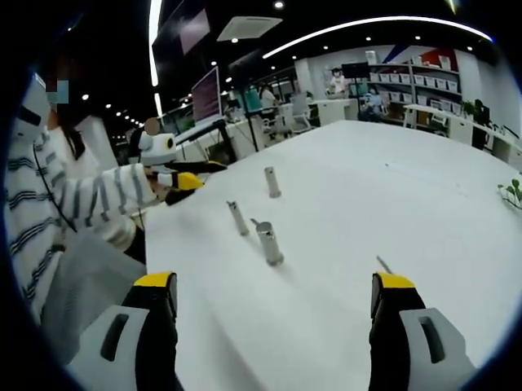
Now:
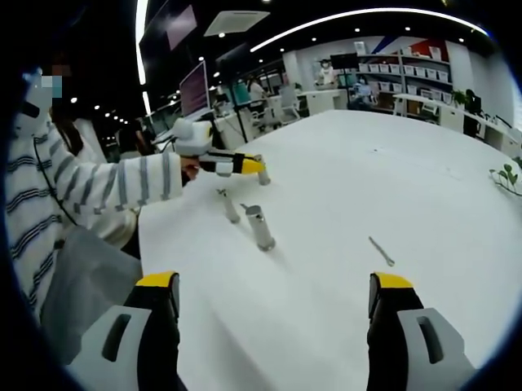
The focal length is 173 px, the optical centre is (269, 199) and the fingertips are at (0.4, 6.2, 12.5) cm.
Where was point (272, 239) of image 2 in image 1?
[281, 254]
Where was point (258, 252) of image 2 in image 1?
[266, 267]
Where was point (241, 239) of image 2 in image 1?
[249, 252]
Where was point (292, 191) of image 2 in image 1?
[302, 204]
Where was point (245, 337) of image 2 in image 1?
[243, 342]
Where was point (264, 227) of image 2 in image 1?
[274, 244]
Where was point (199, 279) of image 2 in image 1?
[201, 282]
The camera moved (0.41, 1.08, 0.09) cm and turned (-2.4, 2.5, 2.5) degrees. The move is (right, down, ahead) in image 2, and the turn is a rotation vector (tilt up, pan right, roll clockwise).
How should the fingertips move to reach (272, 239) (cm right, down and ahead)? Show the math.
Same point in image 1: (281, 254)
Lens distortion: small
With the camera's turn undone = (281, 254) rotated by (2.4, -2.5, -2.5) degrees = (276, 246)
Parallax in y = 246 - 239 = 7 px, too small to triangulate
Depth ~ 23.6 cm
Right of the camera = (x - centre x) * depth / focal length = (272 - 269) * 23.6 / 173 = 0.4 cm
Down from the camera = (y - centre y) * depth / focal length = (239 - 199) * 23.6 / 173 = 5.5 cm
Offset = (right, down, depth) - fingertips = (0.4, 5.5, 23.6) - (0.4, 6.2, 12.5) = (0.0, -0.7, 11.1) cm
Is that point where the fingertips would close? no
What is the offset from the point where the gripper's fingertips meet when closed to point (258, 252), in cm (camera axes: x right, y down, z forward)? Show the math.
Same point in image 1: (266, 267)
Lens distortion: small
With the camera's turn undone = (266, 267) rotated by (2.4, -2.5, -2.5) degrees = (261, 259)
Parallax in y = 259 - 252 = 7 px, too small to triangulate
Depth ~ 23.0 cm
Right of the camera ~ -1.5 cm
Down from the camera ~ 7.4 cm
Offset = (right, down, depth) - fingertips = (-1.5, 7.4, 23.0) - (0.4, 6.2, 12.5) = (-1.9, 1.2, 10.5) cm
Is that point where the fingertips would close? no
